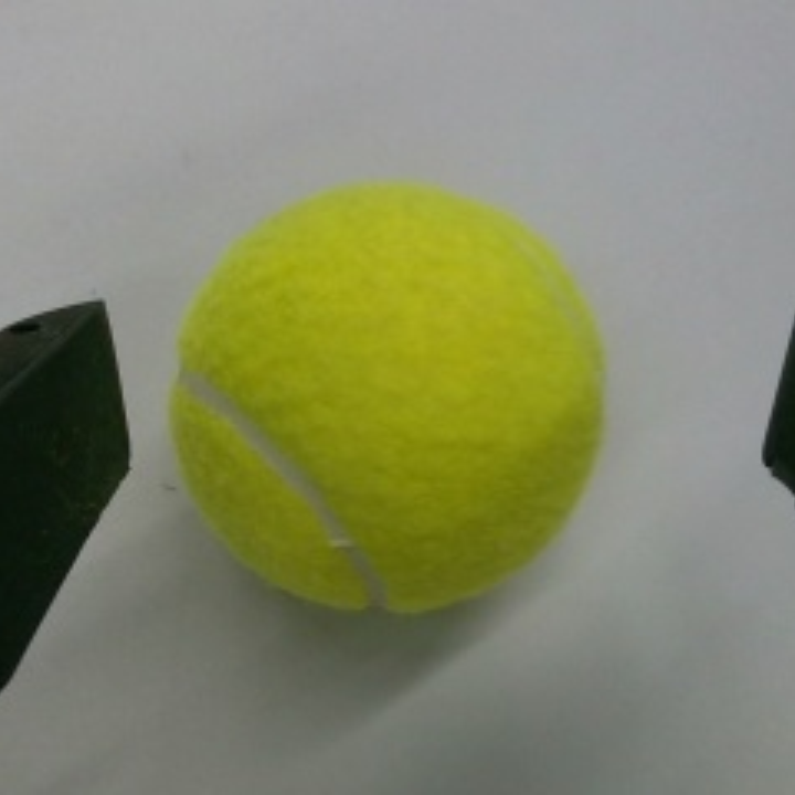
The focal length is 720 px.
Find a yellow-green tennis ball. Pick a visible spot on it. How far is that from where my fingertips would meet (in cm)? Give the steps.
Where the fingertips would meet: at (432, 366), depth ≈ 10.8 cm
Yellow-green tennis ball: at (389, 389), depth ≈ 8.3 cm
Ahead = object depth − fingertip depth = 8.3 − 10.8 = -2.5 cm
Right of the fingertips ≈ -0.6 cm
Down from the fingertips ≈ 0.4 cm
Straight-line distance = √(ahead² + right² + down²) = √((-2.5)² + (-0.6)² + 0.4²) = 2.6 cm
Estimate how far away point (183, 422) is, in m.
0.098
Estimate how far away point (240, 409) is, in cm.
8.9
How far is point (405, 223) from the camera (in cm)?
9.0
